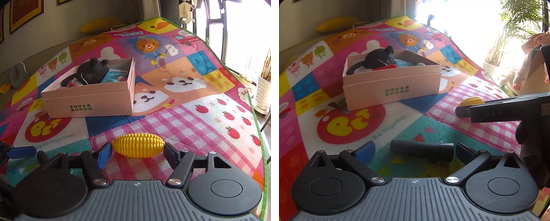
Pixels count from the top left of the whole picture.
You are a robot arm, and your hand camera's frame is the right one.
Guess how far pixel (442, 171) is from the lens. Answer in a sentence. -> The scene depth at pixel (442, 171) is 13.2 cm.
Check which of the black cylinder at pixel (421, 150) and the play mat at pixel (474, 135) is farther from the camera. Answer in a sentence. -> Comparing the play mat at pixel (474, 135) and the black cylinder at pixel (421, 150), the more distant object is the play mat.
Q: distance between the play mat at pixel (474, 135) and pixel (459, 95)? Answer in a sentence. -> The segment joining the play mat at pixel (474, 135) and pixel (459, 95) has a length of 13.0 cm.
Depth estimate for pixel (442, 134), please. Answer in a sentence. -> The camera is separated from pixel (442, 134) by 18.3 cm.
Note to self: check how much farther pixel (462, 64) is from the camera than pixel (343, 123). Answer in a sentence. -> The additional distance from the camera to pixel (462, 64), beyond pixel (343, 123), is 35.0 cm.
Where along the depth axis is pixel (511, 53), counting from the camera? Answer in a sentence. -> Pixel (511, 53) has a depth from the camera of 114.6 cm.
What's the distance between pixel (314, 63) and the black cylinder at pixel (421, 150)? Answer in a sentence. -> Taking depth into account, pixel (314, 63) and the black cylinder at pixel (421, 150) are 44.6 cm apart.
